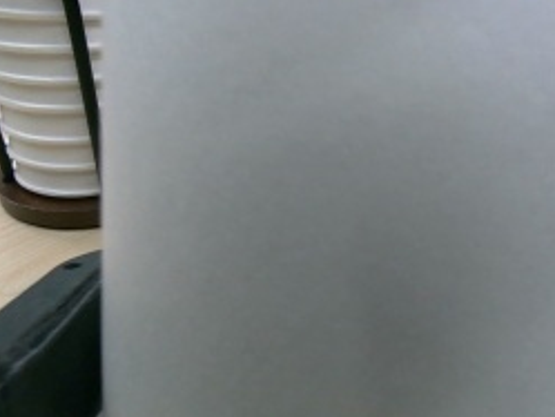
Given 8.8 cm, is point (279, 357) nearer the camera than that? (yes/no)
yes
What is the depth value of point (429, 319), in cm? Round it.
About 5 cm.
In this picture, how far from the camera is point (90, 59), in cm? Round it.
It's 23 cm away.
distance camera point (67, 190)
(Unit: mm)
Looks like 264 mm.
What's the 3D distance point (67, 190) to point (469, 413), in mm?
Just about 252 mm.
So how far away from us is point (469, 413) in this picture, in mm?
I'd say 50 mm.
